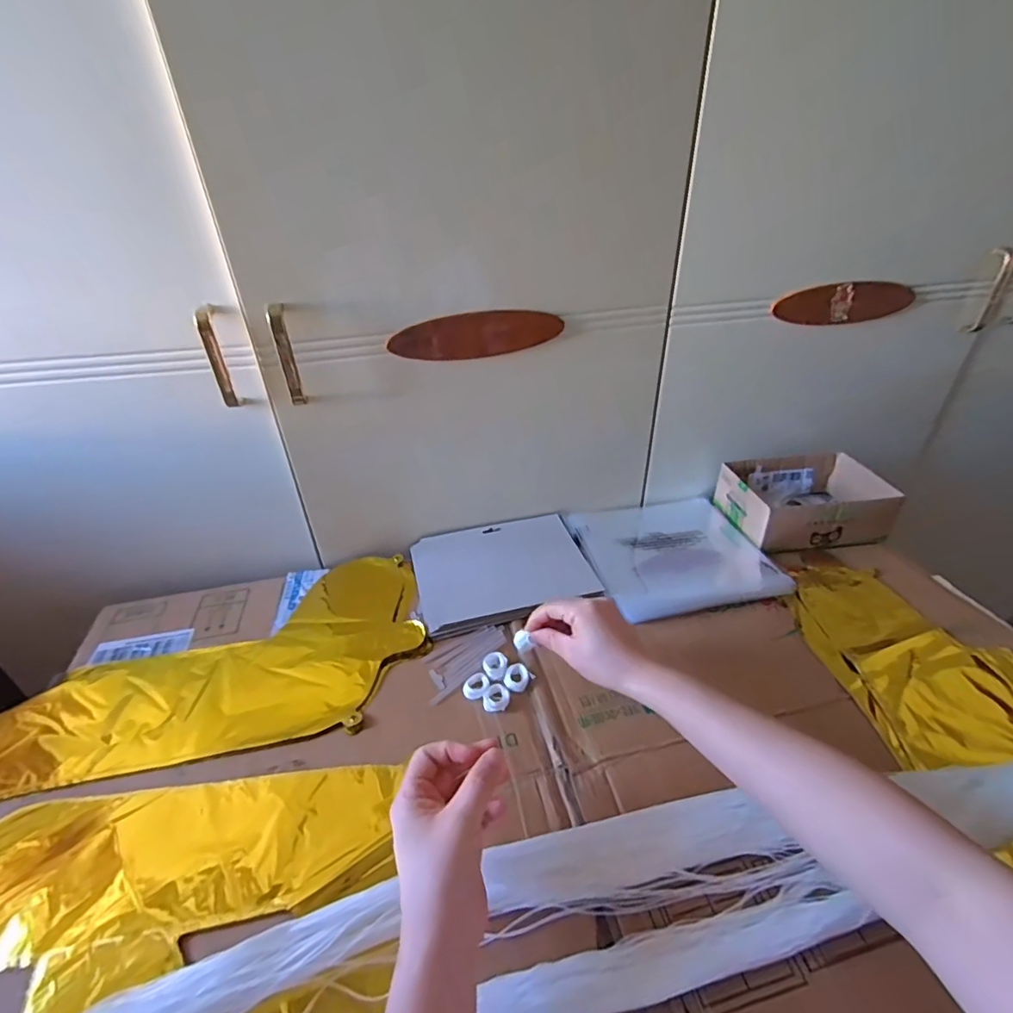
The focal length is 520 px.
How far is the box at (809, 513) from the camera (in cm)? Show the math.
Endpoints: (718, 510), (903, 494)
True span ~ 25.0 cm
Apparent span = sqrt((903 - 718)**2 + (510 - 494)**2) = 186 px
Depth = focal length * true span / apparent span = 520 * 25.0 / 186 = 69.9 cm
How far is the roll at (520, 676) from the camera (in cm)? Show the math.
Endpoints: (525, 666), (509, 690)
True span ~ 2.9 cm
Apparent span = sqrt((525 - 509)**2 + (690 - 666)**2) = 29 px
Depth = focal length * true span / apparent span = 520 * 2.9 / 29 = 52.0 cm
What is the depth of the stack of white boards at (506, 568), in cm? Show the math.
Endpoints: (418, 611), (592, 568)
True span ~ 22.3 cm
Apparent span = sqrt((592 - 418)**2 + (611 - 568)**2) = 179 px
Depth = focal length * true span / apparent span = 520 * 22.3 / 179 = 64.8 cm
